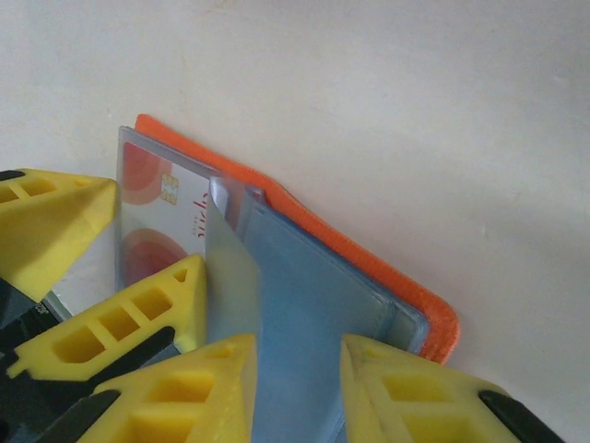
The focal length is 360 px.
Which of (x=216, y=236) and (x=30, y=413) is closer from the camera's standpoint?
(x=30, y=413)

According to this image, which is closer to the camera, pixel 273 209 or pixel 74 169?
pixel 273 209

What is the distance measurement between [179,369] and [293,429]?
7.4 cm

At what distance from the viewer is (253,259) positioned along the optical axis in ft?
0.40

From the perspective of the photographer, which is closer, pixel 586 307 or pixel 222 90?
pixel 586 307

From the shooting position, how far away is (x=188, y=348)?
0.12m

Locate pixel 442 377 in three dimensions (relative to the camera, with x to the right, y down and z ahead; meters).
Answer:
(0.029, 0.030, 0.069)

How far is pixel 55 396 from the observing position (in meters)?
0.09

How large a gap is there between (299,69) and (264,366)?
101mm

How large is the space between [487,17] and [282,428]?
0.14 meters

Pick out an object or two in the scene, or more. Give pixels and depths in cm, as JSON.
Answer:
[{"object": "grey-blue pocket leaf", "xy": [295, 295], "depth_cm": 11.4}]

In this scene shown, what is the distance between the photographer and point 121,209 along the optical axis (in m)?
0.17

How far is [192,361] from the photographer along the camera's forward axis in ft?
0.25

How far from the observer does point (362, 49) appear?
0.09 metres

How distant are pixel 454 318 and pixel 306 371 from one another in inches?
1.99

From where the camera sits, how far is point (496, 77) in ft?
0.26

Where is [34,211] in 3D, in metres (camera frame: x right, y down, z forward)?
(-0.098, -0.004, 0.136)

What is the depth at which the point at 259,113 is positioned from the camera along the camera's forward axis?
0.12 m
